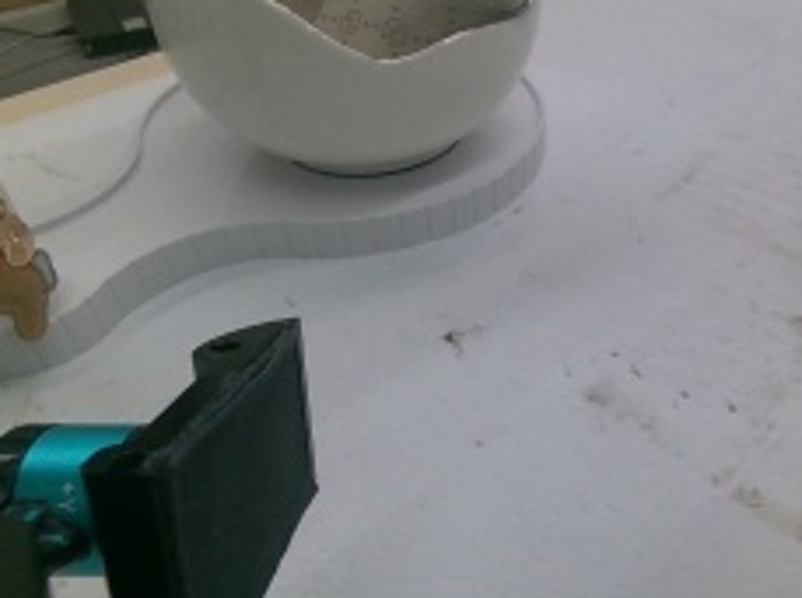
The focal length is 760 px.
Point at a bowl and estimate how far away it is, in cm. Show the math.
Pixel: (351, 113)
Edge pixels: (169, 55), (527, 55)
Span in pixels = 527 - 169 = 358 px
Physical span: about 12.0 cm
Depth = focal length * physical span / span in pixels = 760 * 12.0 / 358 = 25.5 cm
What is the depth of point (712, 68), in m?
0.423
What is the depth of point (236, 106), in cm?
25.1
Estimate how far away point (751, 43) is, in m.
0.452
